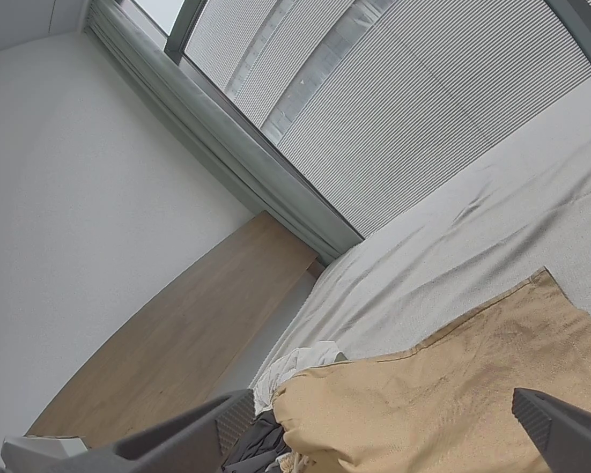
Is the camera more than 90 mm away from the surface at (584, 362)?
Yes
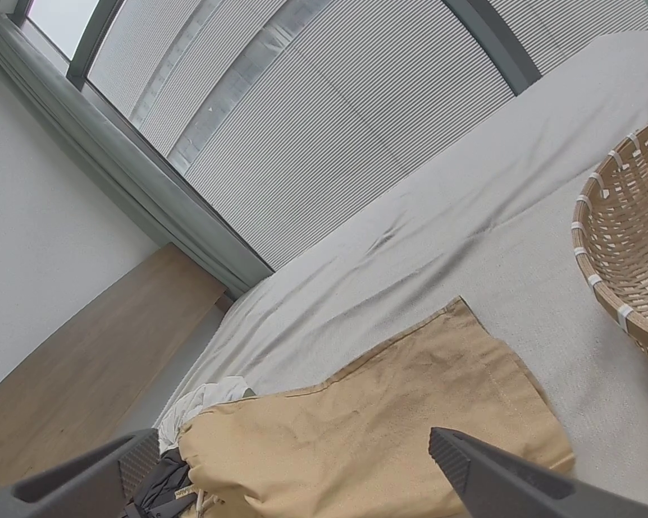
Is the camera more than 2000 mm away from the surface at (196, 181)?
No
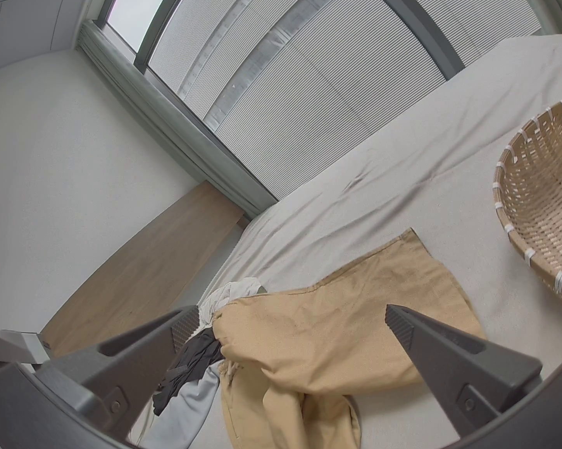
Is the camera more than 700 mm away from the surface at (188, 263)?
Yes
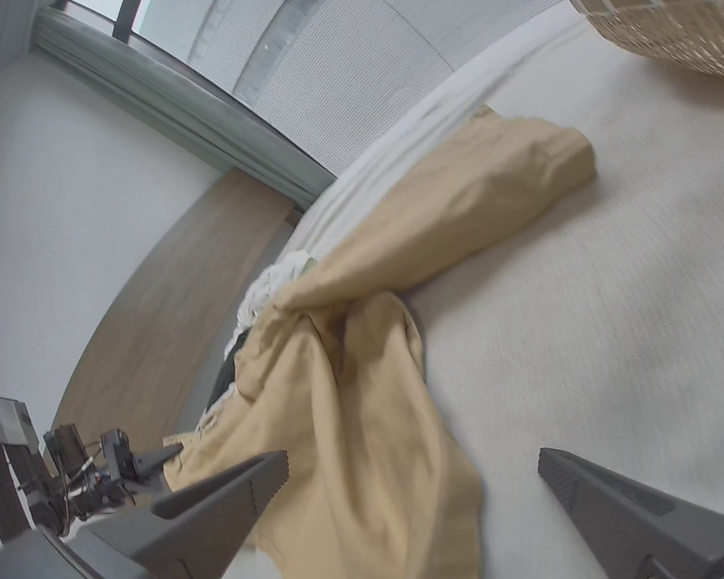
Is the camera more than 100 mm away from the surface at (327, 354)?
Yes
